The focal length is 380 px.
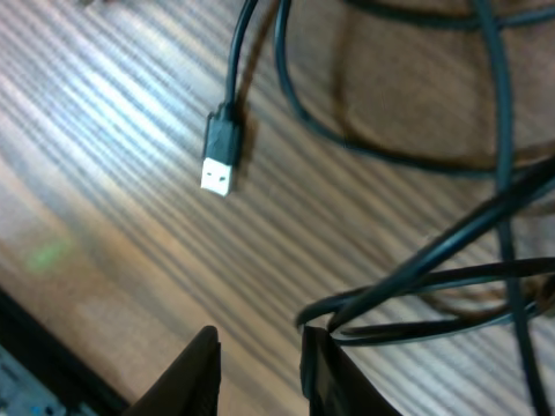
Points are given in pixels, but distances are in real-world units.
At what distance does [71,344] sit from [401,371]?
20.6 cm

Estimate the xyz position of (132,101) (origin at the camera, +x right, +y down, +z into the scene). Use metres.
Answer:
(-0.060, -0.044, 0.153)

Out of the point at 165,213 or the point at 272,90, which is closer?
the point at 272,90

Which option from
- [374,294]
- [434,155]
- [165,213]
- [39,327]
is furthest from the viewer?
[39,327]

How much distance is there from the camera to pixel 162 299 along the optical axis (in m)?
0.191

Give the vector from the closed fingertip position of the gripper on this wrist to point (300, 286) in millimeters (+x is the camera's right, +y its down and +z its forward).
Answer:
(13, -2, 62)

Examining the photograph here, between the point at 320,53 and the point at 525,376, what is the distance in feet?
0.442

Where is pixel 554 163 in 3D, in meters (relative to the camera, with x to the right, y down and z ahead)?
(0.078, -0.013, 0.108)

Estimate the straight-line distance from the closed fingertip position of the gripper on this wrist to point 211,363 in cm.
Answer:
2.0

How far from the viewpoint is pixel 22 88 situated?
17.3cm

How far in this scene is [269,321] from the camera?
0.558 feet

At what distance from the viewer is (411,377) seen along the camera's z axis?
6.06 inches

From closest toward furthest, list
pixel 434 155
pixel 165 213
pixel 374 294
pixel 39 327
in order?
pixel 434 155 < pixel 374 294 < pixel 165 213 < pixel 39 327

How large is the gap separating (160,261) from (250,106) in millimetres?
91

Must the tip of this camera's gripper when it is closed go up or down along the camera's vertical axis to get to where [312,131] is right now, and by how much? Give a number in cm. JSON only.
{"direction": "up", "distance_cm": 6.1}

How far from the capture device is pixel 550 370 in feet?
0.434

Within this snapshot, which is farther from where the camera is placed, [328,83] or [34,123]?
[34,123]

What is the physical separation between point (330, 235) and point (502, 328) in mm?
68

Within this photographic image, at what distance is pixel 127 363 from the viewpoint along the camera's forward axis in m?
0.224

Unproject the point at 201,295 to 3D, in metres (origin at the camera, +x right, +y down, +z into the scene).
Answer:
(-0.037, 0.042, 0.180)

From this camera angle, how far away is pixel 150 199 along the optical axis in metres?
0.169

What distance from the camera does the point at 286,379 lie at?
180mm

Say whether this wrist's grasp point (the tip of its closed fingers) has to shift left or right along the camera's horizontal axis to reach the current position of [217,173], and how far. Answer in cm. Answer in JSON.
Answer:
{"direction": "left", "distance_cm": 2.0}

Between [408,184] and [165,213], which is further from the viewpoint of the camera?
[165,213]

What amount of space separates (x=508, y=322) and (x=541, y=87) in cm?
7.8

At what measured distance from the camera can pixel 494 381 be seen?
0.142m
